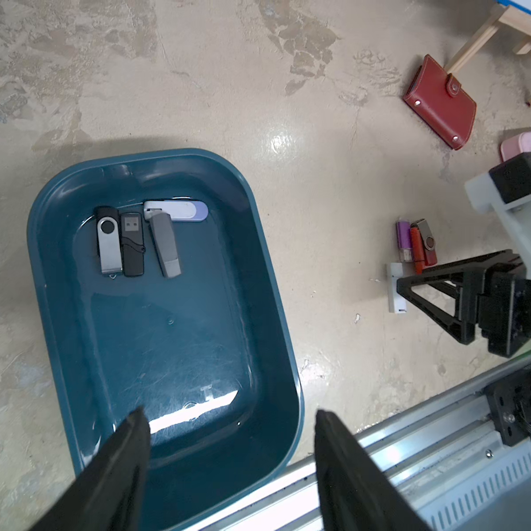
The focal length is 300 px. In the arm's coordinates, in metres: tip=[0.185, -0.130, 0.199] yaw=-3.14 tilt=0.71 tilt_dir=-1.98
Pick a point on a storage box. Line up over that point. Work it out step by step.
Storage box: pixel (167, 330)
Going straight down, the gripper lands at: (171, 354)
Error right in the picture ≈ -0.004 m
Error up in the picture ≈ 0.020 m
Picture right, in the arm's axes = (cos(yaw), sin(yaw)) = (cos(-3.14), sin(-3.14)) = (-1.000, -0.002)
Picture up, in the arm's axes = (-sin(yaw), cos(yaw)) = (0.002, -1.000)
Move = error right · picture right + error up · picture up = -0.004 · (-1.000, -0.002) + 0.020 · (0.002, -1.000) = (0.004, -0.020) m
Target = tip + move = (0.185, -0.130) + (0.004, -0.020) = (0.189, -0.150) m
Distance to move = √(0.004² + (-0.020)²) = 0.02040 m
Lined up before the move (within 0.02 m)? 0.02040 ≥ 0.02, so no
